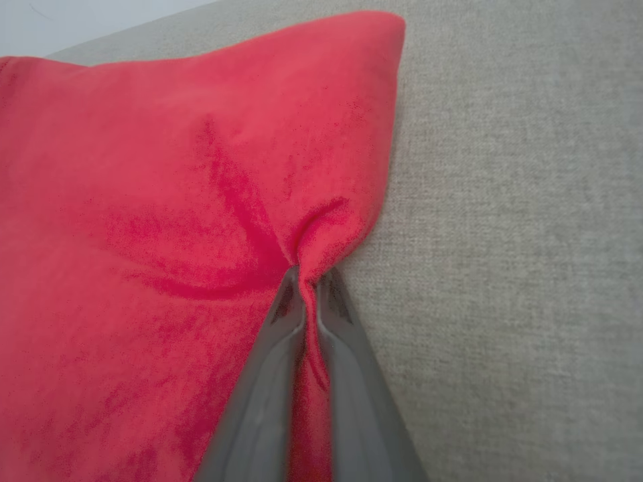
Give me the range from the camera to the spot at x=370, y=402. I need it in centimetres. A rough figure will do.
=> approximately 6 cm
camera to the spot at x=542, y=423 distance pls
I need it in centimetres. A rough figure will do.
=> approximately 7 cm
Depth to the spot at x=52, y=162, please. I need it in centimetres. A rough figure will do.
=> approximately 14 cm
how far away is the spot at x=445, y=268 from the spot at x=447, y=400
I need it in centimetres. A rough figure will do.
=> approximately 4 cm
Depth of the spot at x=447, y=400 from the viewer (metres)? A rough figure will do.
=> approximately 0.08 m
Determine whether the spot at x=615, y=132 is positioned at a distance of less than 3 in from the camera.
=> nope
